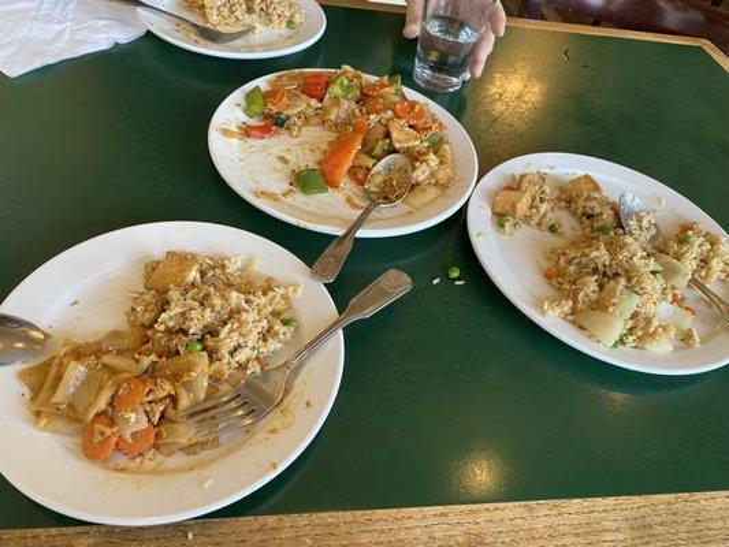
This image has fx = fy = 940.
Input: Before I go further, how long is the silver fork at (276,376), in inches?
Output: 7.8 in
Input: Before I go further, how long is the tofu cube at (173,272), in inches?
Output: 1.8 in
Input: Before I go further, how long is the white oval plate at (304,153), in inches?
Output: 9.8 in
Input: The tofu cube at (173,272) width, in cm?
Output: 2.7 cm
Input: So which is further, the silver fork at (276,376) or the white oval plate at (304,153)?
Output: The white oval plate
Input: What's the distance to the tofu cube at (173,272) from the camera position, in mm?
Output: 756 mm
